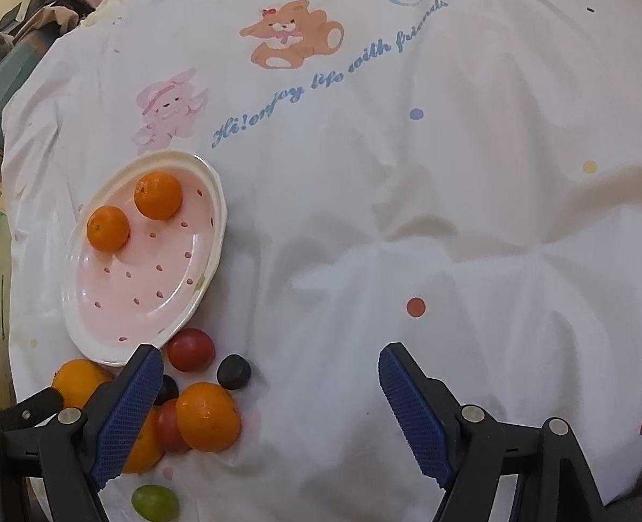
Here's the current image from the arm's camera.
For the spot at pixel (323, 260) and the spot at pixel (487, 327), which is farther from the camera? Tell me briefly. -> The spot at pixel (323, 260), by depth.
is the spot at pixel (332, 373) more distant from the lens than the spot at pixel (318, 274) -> no
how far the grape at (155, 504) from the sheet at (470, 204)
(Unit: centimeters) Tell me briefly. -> Looks like 27.8cm.
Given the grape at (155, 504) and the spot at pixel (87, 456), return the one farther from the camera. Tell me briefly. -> Looks like the grape at (155, 504).
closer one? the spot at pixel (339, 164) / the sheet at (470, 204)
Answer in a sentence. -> The sheet at (470, 204) sits closer.
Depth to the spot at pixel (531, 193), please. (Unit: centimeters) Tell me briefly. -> 17.7cm, roughly.
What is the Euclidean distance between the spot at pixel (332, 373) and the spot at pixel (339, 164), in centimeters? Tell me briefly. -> Roughly 14.1cm in a straight line.
